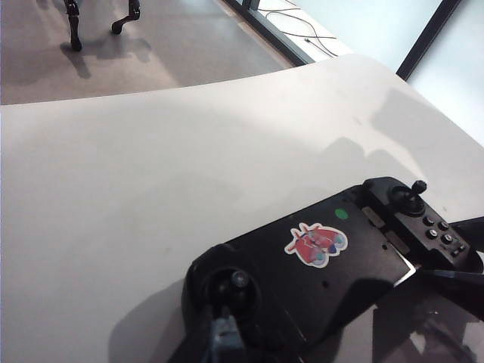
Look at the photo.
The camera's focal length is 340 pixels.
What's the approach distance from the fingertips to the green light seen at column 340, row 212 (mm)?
Still 159 millimeters.
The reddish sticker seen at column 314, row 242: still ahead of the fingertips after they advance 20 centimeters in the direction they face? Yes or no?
No
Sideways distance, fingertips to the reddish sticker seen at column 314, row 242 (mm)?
55 millimeters right.
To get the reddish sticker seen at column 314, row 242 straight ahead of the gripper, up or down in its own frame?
Shift down.
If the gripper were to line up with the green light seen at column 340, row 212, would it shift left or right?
The answer is right.
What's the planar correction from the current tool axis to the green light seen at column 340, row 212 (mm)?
It's 80 millimeters right and 71 millimeters down.
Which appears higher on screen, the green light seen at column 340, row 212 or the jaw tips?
In the image, the green light seen at column 340, row 212 appears higher than the jaw tips.
